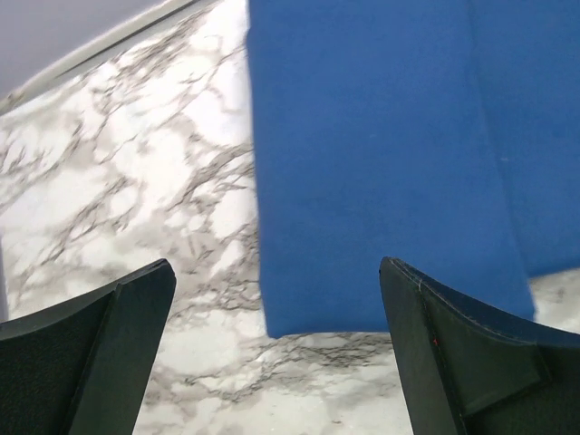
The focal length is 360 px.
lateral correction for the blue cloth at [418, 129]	Right.
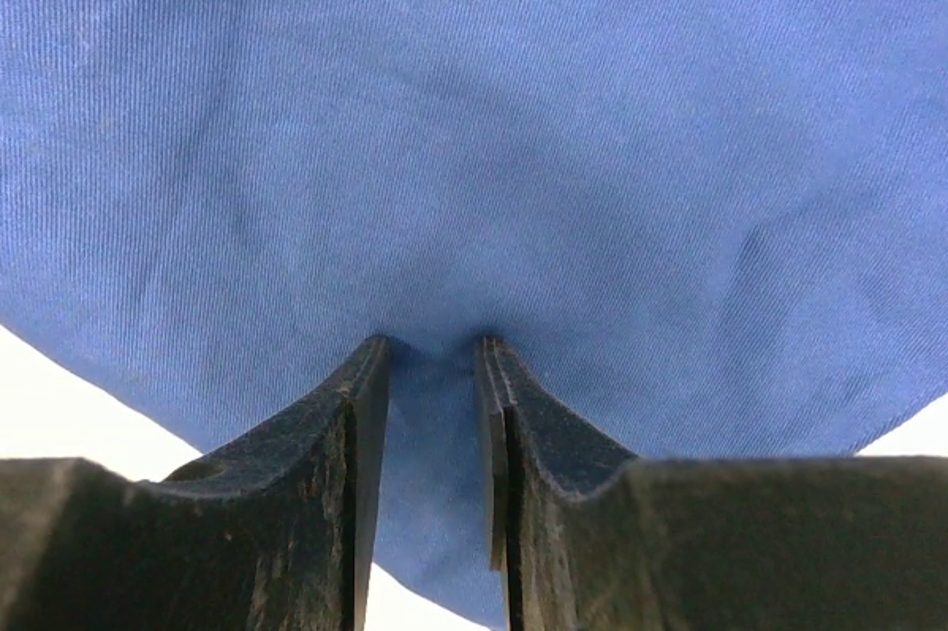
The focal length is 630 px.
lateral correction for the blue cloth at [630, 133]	Right.
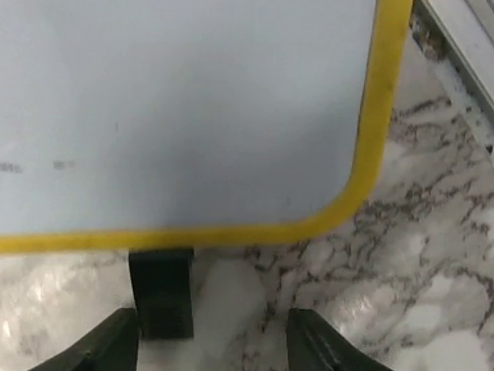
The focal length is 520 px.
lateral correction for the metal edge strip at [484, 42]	Right.
